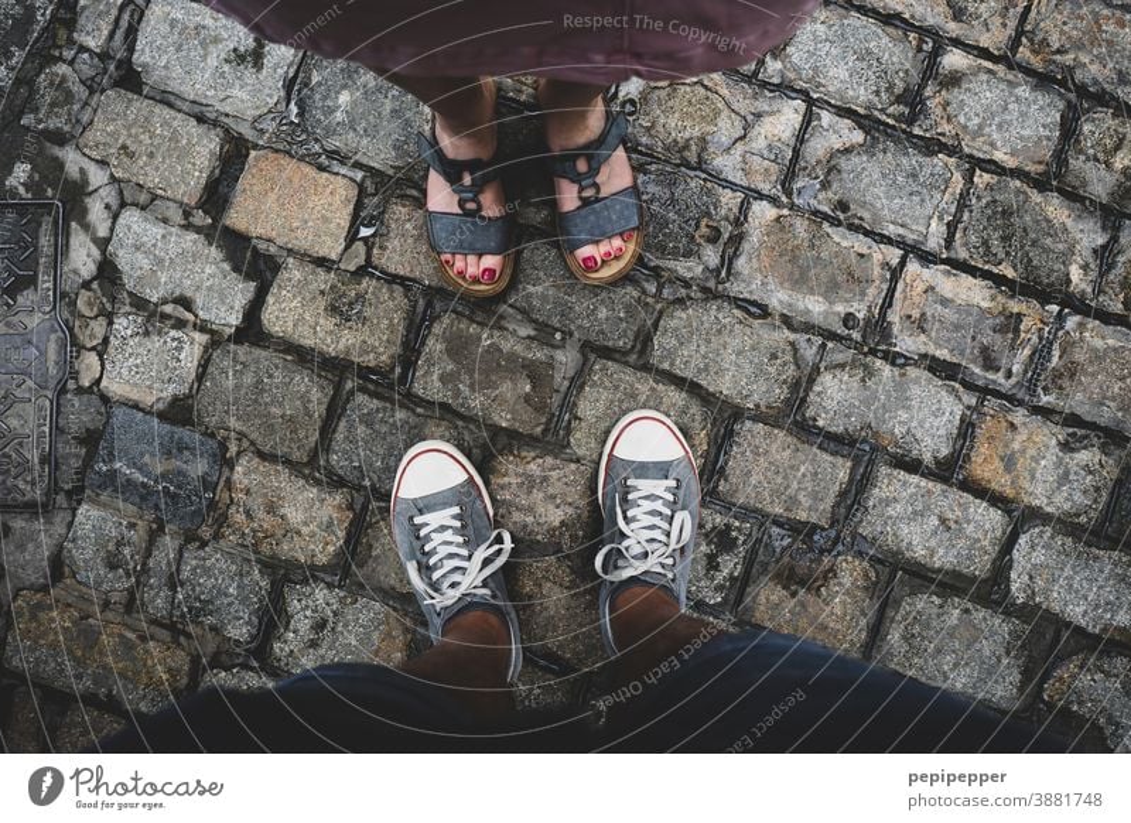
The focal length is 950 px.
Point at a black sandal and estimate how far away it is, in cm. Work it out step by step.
Pixel: (597, 205)
Edges: (602, 283), (604, 101)
Span in the image = sqrt((604 - 602)^2 + (283 - 101)^2) = 182 px
Real span ≈ 18.7 cm
Distance = focal length * real span / span in the image = 950 * 18.7 / 182 = 97.6 cm
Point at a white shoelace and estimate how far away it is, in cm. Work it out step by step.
Pixel: (455, 559)
Edges: (413, 584), (505, 529)
Span in the image = sqrt((505 - 413)^2 + (584 - 529)^2) = 107 px
Real span ≈ 11.3 cm
Distance = focal length * real span / span in the image = 950 * 11.3 / 107 = 100.3 cm
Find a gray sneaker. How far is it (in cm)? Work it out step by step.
Pixel: (645, 511)
Edges: (614, 652), (653, 412)
Span in the image = sqrt((653 - 614)^2 + (652 - 412)^2) = 243 px
Real span ≈ 25.7 cm
Distance = focal length * real span / span in the image = 950 * 25.7 / 243 = 100.5 cm
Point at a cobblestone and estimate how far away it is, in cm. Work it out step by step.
Pixel: (717, 127)
Edges: (619, 92), (792, 144)
Span in the image = sqrt((792 - 619)^2 + (144 - 92)^2) = 181 px
Real span ≈ 19.1 cm
Distance = focal length * real span / span in the image = 950 * 19.1 / 181 = 100.2 cm
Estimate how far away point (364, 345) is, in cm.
99.7
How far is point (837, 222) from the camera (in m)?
1.003
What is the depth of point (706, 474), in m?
1.011
